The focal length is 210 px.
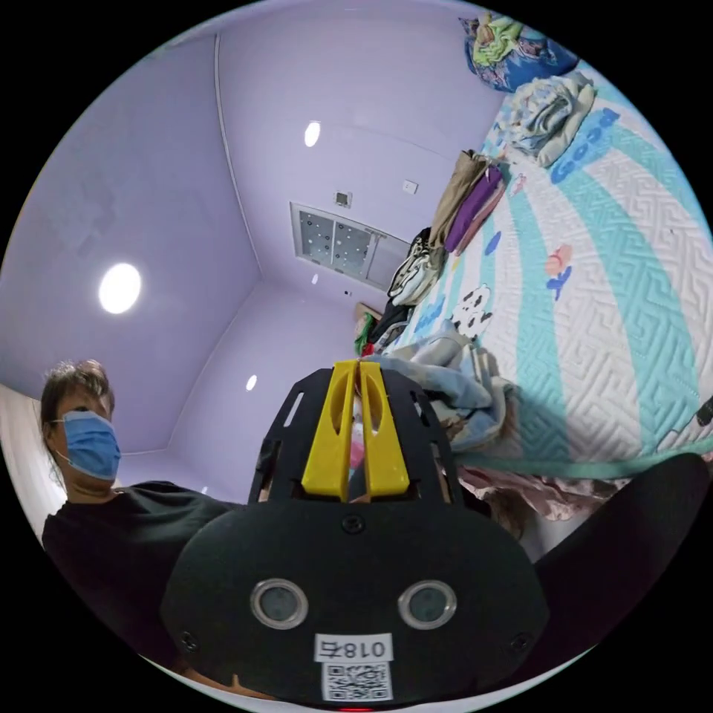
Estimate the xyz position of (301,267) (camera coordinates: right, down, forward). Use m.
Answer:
(-0.812, -1.362, 2.721)

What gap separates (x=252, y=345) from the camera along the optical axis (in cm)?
296.1

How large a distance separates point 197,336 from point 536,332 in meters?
3.25

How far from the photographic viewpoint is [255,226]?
2.17 m

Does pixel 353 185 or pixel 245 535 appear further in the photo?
pixel 353 185

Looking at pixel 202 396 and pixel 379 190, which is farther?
pixel 202 396

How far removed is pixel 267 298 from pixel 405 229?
250.9 cm

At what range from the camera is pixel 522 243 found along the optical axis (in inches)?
10.47

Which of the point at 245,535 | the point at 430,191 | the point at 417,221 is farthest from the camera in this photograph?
the point at 417,221

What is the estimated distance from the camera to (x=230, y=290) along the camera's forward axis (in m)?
2.63

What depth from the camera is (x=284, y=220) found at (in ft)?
6.52

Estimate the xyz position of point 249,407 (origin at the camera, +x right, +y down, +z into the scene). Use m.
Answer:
(-1.542, 0.625, 2.699)

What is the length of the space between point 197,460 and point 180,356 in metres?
1.50

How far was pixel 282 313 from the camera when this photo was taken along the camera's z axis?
10.432 feet

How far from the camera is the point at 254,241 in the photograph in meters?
2.46

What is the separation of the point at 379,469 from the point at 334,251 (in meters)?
2.58

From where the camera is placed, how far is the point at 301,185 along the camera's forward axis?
1500 millimetres

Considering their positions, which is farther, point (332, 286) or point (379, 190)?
point (332, 286)

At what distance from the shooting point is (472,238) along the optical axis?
543 millimetres

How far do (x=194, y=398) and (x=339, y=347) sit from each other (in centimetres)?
238.8

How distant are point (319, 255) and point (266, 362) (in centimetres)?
168.6

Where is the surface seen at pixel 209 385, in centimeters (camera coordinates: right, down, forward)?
(-224.2, 32.7, 265.9)

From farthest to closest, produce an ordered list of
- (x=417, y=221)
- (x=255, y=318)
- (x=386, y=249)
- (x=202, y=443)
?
(x=255, y=318)
(x=202, y=443)
(x=386, y=249)
(x=417, y=221)
